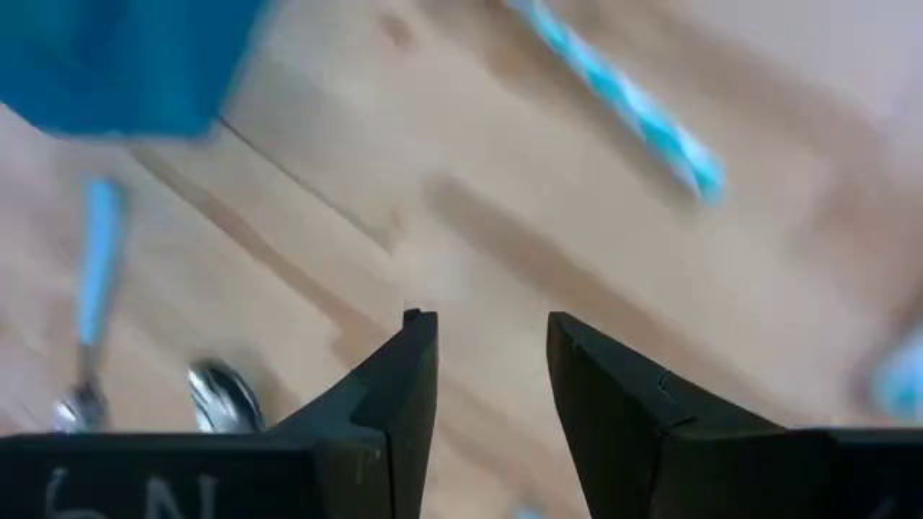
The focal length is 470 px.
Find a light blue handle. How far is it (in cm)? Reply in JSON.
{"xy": [104, 199], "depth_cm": 25.6}
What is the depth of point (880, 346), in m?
0.168
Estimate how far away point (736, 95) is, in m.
0.177
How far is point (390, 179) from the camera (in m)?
0.215
